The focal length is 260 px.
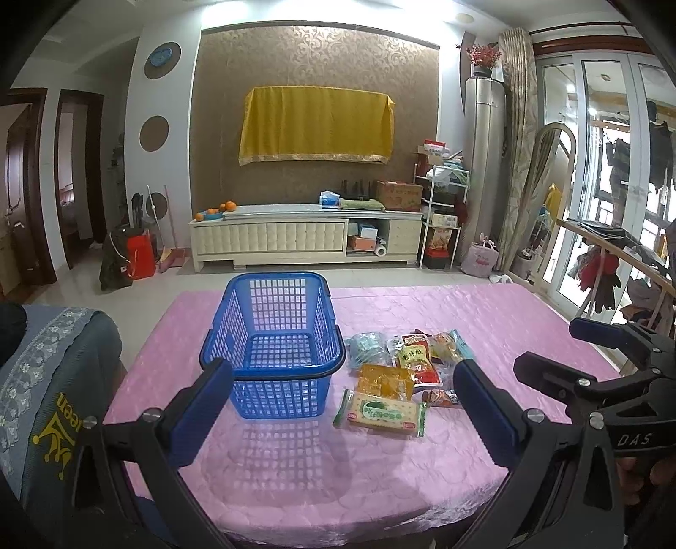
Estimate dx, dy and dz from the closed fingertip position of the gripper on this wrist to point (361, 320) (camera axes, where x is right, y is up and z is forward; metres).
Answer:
(0.046, -0.056, 0.459)

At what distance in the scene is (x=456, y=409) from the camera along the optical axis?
364 mm

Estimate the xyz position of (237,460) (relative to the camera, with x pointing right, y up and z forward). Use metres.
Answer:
(-0.138, -0.239, 0.266)

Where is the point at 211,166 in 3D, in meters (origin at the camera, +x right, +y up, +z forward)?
(-1.009, 0.894, 1.685)

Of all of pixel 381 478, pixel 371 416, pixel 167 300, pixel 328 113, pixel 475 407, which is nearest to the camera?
pixel 475 407

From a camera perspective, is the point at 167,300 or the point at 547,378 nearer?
the point at 547,378

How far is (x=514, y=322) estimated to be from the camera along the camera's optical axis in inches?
23.41

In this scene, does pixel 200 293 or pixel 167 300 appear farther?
pixel 167 300

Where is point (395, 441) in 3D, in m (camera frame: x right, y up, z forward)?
(0.078, -0.229, 0.315)

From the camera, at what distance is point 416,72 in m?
1.55

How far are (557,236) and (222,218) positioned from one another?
2.53 metres

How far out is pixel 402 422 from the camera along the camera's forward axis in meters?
0.33

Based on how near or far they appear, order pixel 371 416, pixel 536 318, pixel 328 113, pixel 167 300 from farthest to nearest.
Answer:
pixel 328 113 → pixel 167 300 → pixel 536 318 → pixel 371 416

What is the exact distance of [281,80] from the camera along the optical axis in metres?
1.46

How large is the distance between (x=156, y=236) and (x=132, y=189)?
1.604 ft

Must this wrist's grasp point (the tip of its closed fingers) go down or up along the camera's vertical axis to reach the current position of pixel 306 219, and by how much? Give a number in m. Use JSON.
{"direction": "up", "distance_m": 0.450}

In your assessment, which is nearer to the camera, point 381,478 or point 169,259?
point 381,478

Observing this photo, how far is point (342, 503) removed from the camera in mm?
227

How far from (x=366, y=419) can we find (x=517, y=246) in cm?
226.7

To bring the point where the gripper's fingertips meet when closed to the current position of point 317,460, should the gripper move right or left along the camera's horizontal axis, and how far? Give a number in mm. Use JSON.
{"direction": "left", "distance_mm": 31}

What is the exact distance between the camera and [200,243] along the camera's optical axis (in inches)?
64.17

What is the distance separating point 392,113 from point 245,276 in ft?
6.18

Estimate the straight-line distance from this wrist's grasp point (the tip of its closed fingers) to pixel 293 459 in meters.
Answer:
0.26

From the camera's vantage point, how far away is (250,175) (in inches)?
70.73

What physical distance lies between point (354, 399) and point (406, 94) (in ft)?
7.16

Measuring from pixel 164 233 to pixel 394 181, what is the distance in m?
1.96

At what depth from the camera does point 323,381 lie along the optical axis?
0.960ft
